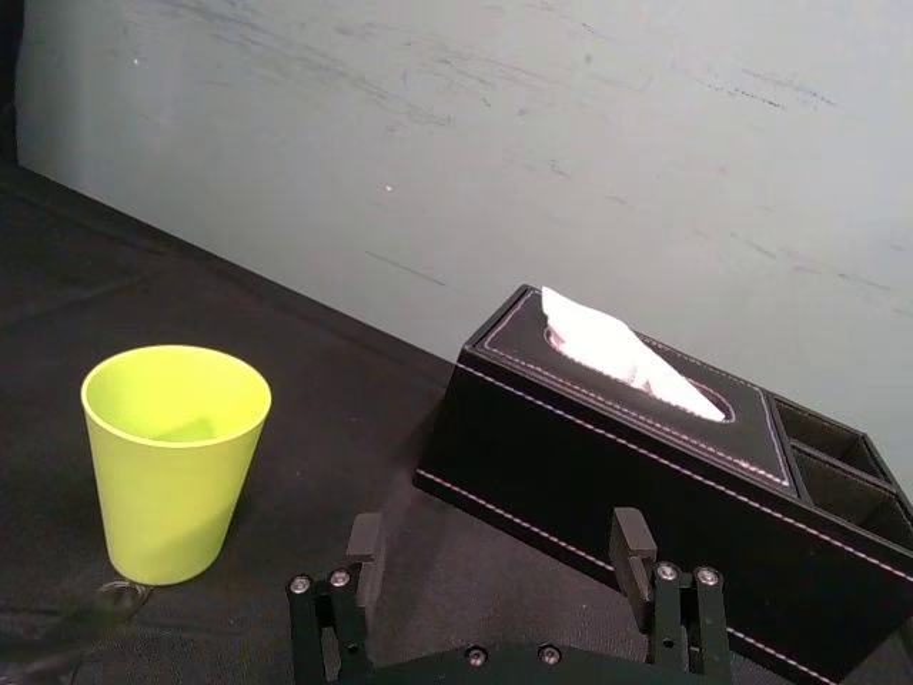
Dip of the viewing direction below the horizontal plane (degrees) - 27 deg
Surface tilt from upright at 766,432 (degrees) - 89 deg
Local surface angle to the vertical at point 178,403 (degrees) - 6 deg
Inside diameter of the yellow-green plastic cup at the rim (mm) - 58 mm
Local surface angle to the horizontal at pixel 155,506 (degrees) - 84 deg
